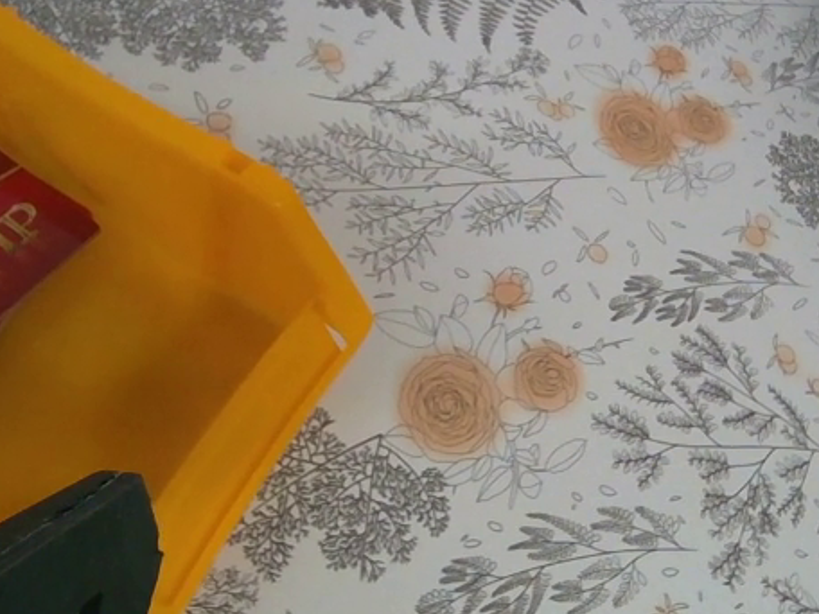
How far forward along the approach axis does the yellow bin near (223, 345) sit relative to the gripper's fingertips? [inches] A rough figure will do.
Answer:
6 inches.
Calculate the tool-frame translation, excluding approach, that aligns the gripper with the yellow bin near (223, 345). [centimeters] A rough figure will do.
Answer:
Left: 10 centimeters and down: 8 centimeters.
